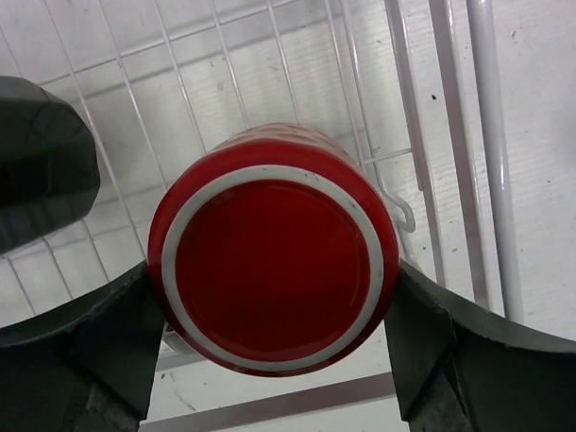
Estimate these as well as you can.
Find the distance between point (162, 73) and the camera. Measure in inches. approx. 8.8 in
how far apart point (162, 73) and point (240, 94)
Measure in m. approx. 0.049 m
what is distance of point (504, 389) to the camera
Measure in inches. approx. 2.2 in
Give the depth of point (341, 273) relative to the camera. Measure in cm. approx. 11.5 cm
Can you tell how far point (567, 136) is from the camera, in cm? approx. 22.1 cm
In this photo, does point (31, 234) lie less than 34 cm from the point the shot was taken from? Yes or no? yes
